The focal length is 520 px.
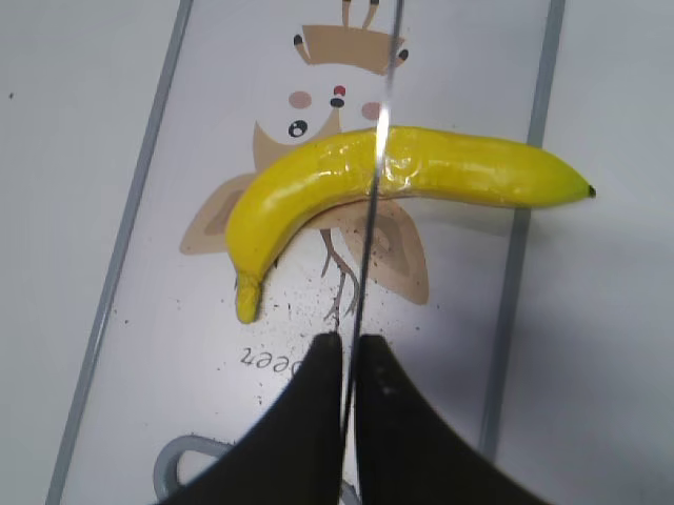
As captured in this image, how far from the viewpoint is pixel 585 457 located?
9.97 inches

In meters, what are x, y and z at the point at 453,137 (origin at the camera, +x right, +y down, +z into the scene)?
(0.055, -0.048, 0.249)

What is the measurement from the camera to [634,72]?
0.914 feet

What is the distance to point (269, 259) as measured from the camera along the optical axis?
264 millimetres

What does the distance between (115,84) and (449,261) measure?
0.22 meters

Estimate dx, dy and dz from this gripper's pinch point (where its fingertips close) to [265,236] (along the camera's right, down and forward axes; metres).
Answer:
(-0.039, -0.033, 0.137)

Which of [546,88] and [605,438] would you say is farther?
[546,88]

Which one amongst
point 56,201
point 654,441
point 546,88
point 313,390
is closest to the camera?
point 313,390

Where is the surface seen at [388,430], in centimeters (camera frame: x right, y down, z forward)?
(0.7, 3.0, 7.9)

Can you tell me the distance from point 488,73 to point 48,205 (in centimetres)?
26.4

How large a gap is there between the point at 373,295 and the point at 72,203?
0.18 metres

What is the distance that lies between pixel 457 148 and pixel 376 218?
0.06 metres

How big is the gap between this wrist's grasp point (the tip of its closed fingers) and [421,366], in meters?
0.15

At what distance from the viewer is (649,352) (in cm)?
25.7

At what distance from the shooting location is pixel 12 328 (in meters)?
0.30

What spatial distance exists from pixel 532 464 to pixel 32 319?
0.924 ft

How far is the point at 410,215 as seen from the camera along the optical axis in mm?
275

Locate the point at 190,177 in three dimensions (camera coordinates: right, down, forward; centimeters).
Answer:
(-8.5, -3.4, 29.5)

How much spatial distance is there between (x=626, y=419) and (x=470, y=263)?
0.343 ft

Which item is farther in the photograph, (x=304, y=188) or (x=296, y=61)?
(x=296, y=61)

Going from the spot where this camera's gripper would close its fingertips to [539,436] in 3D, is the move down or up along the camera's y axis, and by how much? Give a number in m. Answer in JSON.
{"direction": "down", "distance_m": 0.066}

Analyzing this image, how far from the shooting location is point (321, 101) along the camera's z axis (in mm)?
291

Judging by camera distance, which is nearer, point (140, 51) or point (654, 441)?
point (654, 441)

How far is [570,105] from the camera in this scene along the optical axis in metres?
0.28

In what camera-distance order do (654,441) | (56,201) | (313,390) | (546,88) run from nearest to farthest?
(313,390), (654,441), (546,88), (56,201)

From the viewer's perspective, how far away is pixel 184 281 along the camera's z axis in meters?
0.29

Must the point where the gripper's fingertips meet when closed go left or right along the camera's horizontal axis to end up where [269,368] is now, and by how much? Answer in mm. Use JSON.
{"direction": "left", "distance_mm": 39}
